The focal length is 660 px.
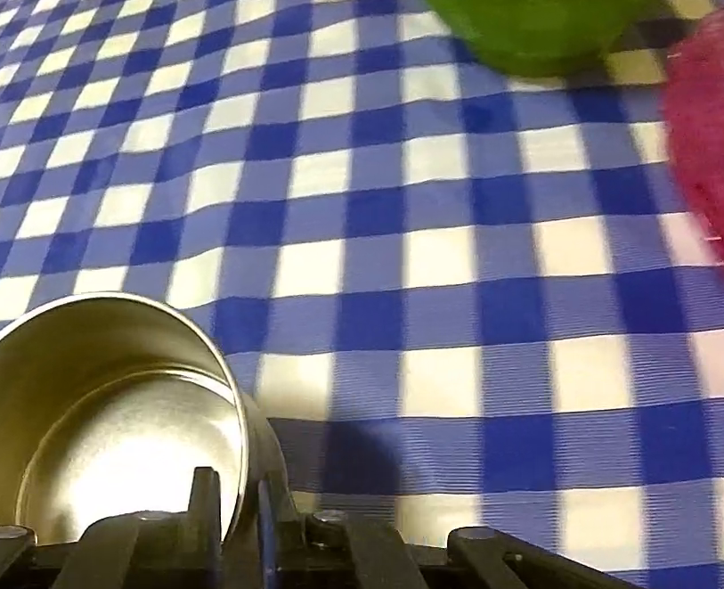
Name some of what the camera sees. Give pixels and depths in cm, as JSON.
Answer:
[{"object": "steel bowl", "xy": [96, 405], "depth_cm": 19.8}]

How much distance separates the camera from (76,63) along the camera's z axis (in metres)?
0.444

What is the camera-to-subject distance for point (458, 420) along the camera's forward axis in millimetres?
231

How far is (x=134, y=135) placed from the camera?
37.4cm

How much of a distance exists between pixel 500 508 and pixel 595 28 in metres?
0.214

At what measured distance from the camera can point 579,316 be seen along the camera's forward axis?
9.61 inches

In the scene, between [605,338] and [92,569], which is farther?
[605,338]

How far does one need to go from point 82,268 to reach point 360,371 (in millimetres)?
162

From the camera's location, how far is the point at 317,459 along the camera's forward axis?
233mm

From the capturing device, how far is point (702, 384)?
217mm

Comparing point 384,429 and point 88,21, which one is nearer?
point 384,429

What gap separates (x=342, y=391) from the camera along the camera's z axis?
24.7cm

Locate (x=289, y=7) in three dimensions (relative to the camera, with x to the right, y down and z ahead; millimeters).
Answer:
(-42, -190, 411)

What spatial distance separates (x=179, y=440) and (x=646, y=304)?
0.176 meters

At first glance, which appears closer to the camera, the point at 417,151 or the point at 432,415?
the point at 432,415

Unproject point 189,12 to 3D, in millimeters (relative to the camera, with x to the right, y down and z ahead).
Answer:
(-119, -209, 446)

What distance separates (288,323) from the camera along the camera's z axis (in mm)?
270

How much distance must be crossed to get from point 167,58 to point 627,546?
0.391 metres
